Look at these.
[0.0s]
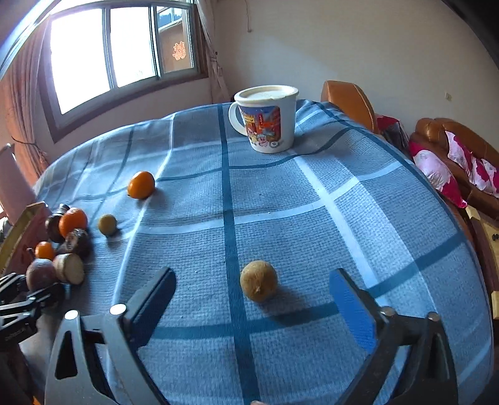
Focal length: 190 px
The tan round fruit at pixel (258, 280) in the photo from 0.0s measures 2.7 cm across.
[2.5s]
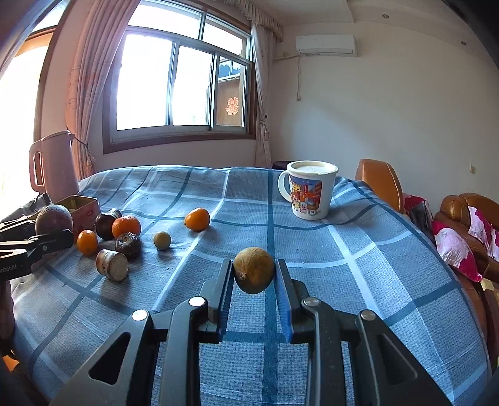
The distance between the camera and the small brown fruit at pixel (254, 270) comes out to 10.5 cm.
